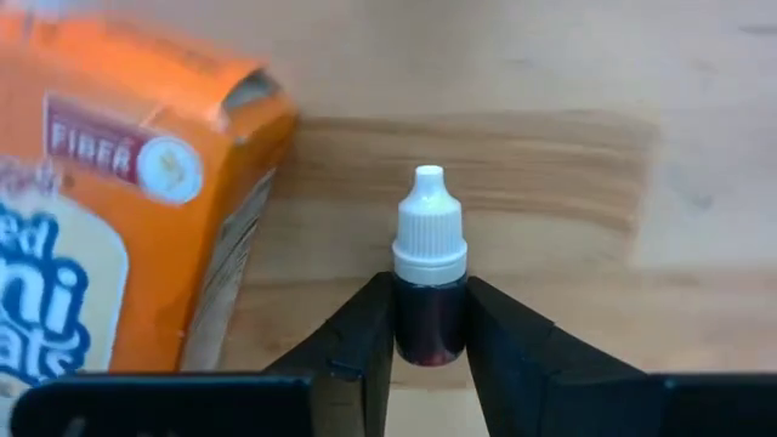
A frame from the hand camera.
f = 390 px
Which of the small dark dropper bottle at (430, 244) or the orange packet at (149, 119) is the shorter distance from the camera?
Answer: Closer: the orange packet
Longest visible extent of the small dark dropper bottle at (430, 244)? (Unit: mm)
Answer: 47 mm or so.
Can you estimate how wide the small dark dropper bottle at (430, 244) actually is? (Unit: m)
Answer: Probably around 0.016 m.
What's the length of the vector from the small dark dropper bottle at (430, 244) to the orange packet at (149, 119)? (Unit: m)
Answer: I get 0.055 m.
